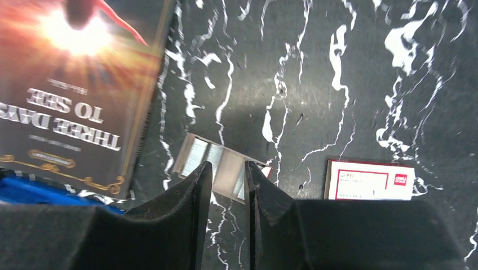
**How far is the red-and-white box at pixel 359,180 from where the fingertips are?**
4.8 inches

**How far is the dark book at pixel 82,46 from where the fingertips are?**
6.5 inches

